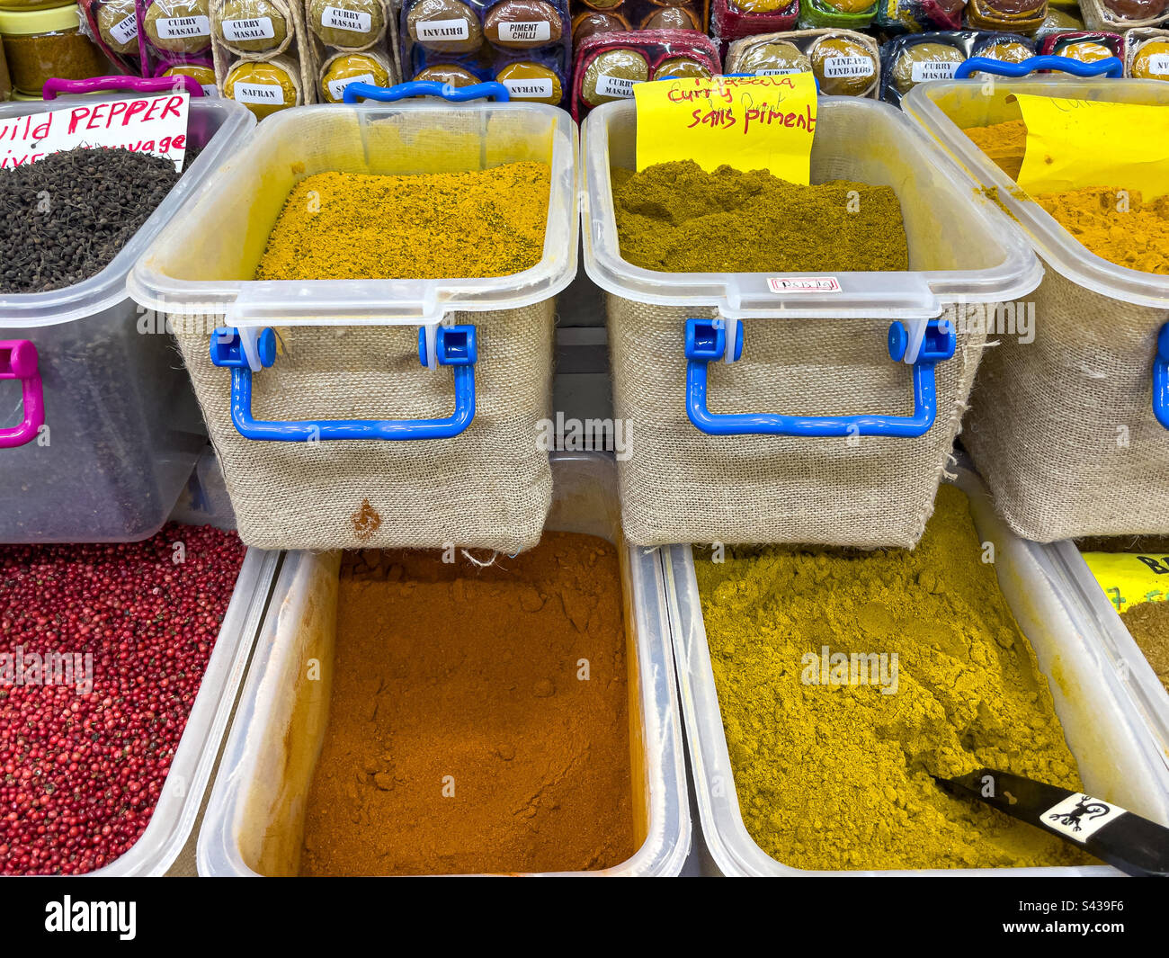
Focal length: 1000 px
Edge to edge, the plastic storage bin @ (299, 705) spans twenty-eight centimetres.
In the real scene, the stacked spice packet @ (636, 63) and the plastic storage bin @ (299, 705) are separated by fifty-five centimetres, point to point.
